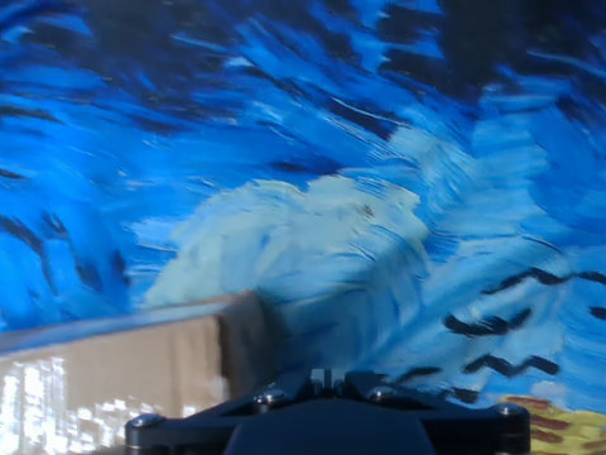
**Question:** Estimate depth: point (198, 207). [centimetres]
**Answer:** Somewhere near 45.5 centimetres.

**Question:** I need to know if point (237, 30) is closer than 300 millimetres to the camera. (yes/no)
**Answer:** No.

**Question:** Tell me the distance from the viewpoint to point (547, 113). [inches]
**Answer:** That's 17.1 inches.

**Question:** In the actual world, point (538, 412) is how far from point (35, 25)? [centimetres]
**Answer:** About 49.4 centimetres apart.

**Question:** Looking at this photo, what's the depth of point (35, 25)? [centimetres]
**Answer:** About 46.4 centimetres.

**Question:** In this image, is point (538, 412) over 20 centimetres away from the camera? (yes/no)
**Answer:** Yes.

